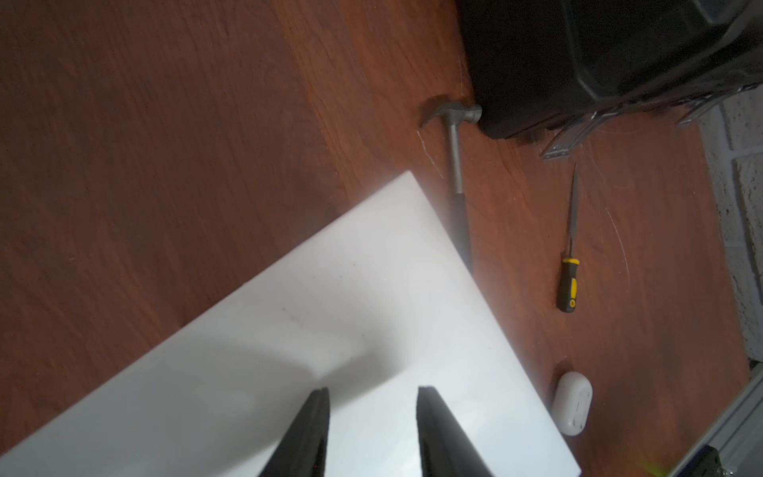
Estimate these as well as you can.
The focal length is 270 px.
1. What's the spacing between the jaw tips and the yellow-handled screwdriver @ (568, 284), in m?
About 0.321 meters.
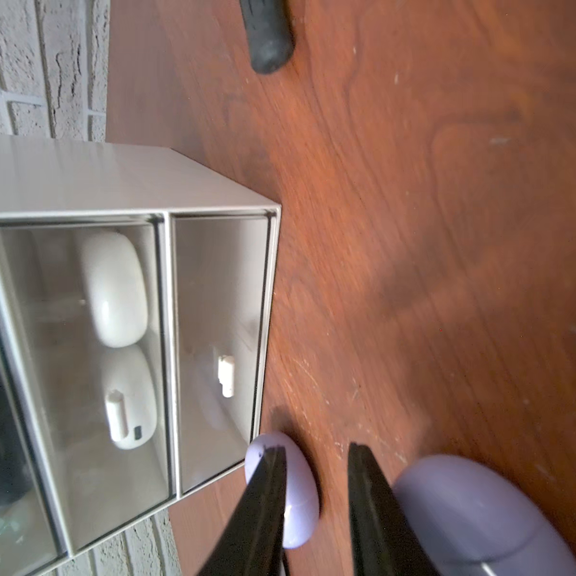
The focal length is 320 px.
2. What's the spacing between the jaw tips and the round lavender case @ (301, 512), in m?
About 0.060 meters.
